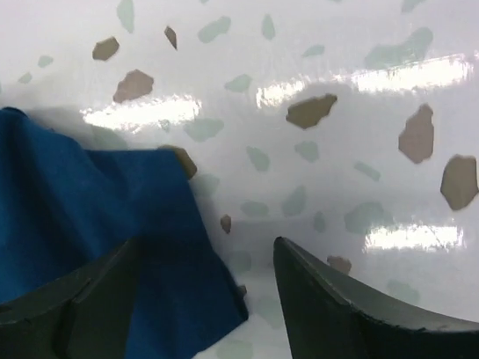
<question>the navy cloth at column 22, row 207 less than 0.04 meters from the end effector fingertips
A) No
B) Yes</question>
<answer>A)</answer>
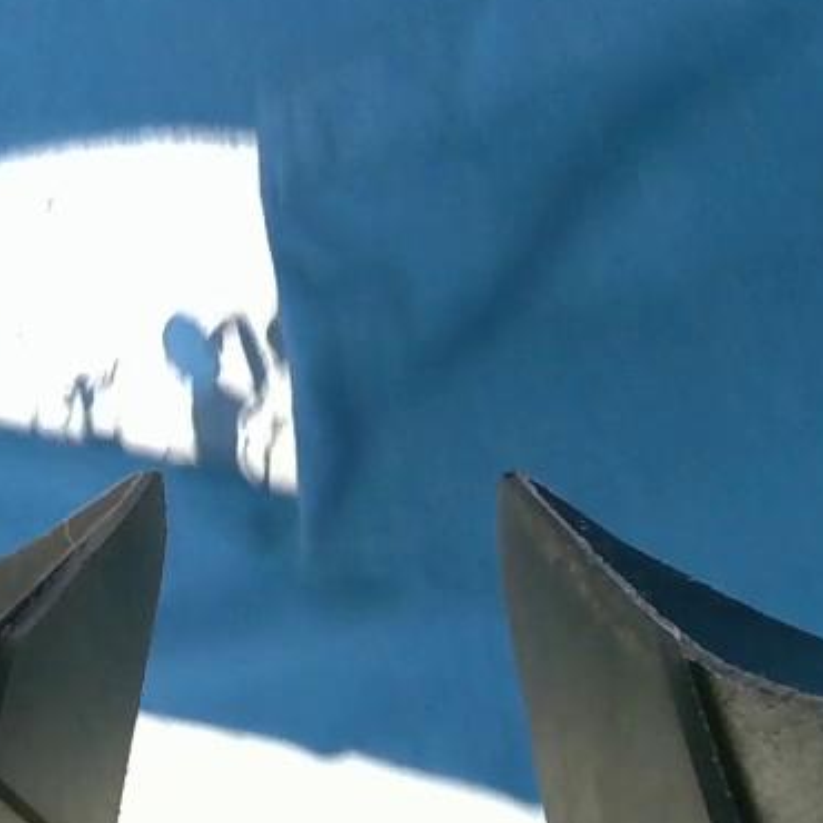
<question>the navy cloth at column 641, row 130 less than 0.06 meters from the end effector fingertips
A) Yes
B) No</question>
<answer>B)</answer>
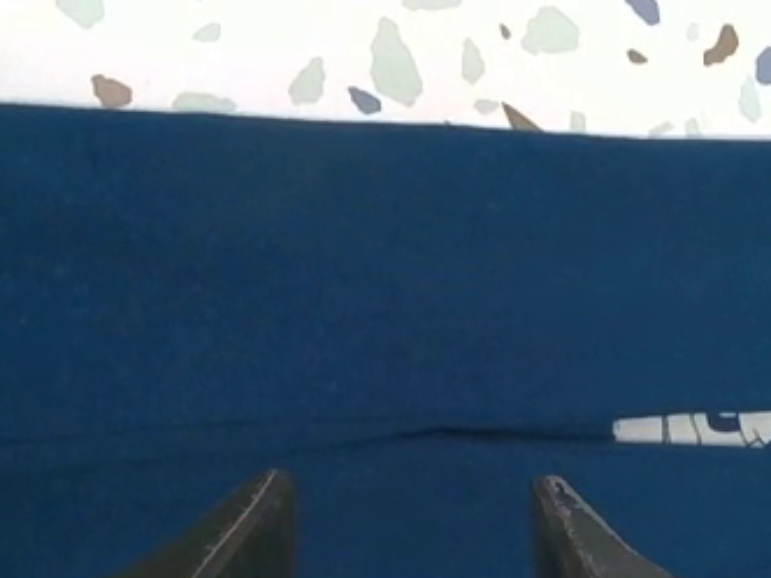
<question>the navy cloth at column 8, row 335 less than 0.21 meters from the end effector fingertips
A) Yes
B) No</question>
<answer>A)</answer>
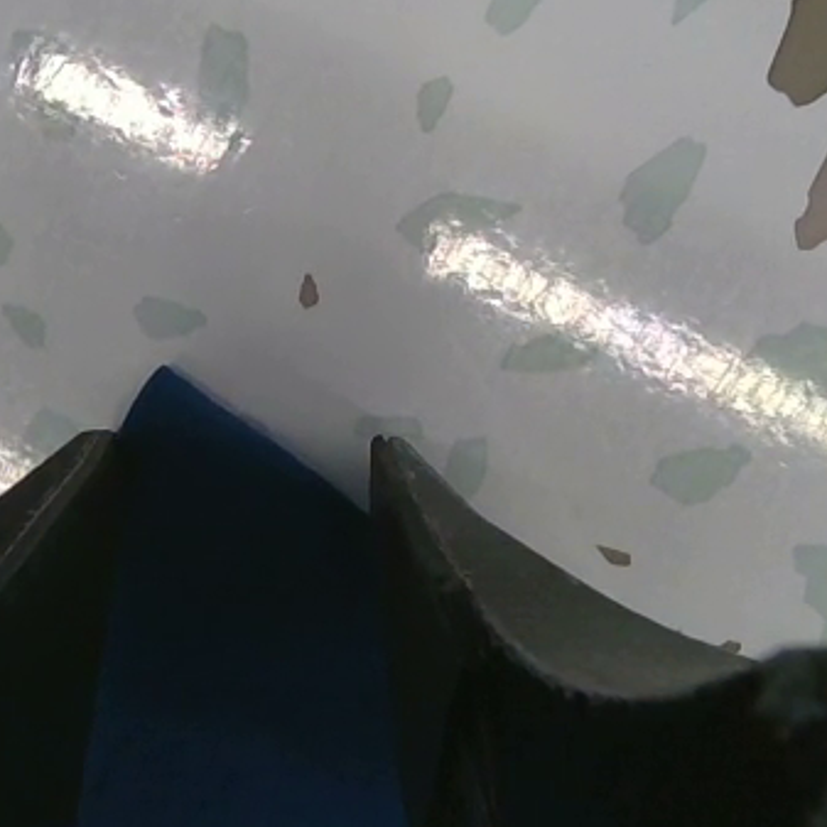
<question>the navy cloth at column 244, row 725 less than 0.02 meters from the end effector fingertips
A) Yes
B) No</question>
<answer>B)</answer>
